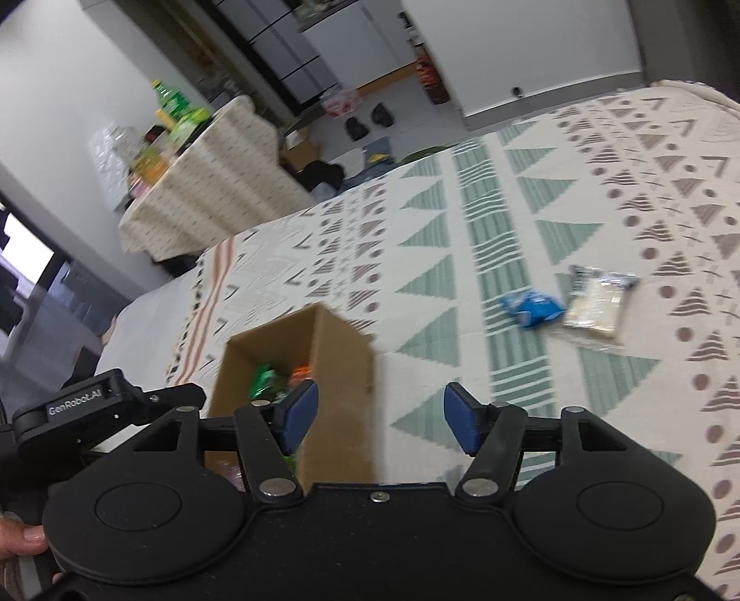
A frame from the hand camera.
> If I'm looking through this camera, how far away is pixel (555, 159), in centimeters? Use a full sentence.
The estimated depth of pixel (555, 159) from the camera is 39.2 cm.
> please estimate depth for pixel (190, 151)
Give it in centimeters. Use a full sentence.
From the viewpoint of this photo, pixel (190, 151) is 71.8 cm away.
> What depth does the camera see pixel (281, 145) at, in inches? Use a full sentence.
The estimated depth of pixel (281, 145) from the camera is 78.8 in.
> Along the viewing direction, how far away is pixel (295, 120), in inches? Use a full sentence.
The distance from the camera to pixel (295, 120) is 113.2 in.
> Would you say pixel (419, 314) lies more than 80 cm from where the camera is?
Nope
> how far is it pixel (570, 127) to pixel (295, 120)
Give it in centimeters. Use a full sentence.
Pixel (570, 127) and pixel (295, 120) are 306.5 cm apart.
